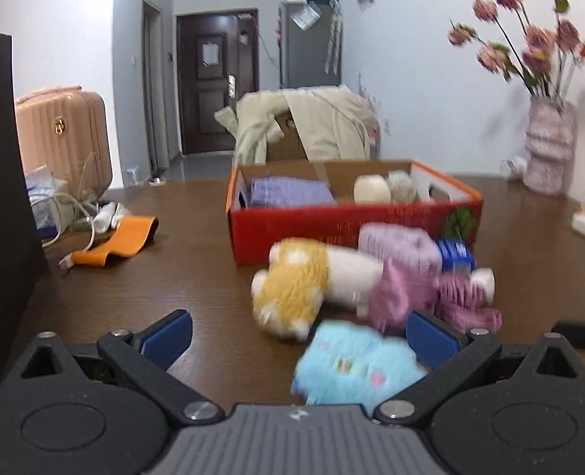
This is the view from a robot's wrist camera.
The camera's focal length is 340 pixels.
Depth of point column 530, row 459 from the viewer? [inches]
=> I'd say 1.4 inches.
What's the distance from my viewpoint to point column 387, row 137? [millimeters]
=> Somewhere near 1923 millimeters.
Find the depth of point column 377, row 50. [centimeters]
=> Point column 377, row 50 sits about 188.7 centimeters away.
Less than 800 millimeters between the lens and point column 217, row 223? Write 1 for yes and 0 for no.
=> 1
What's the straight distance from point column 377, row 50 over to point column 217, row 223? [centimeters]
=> About 194.0 centimeters apart.
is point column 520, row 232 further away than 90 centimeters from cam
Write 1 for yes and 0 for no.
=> 0
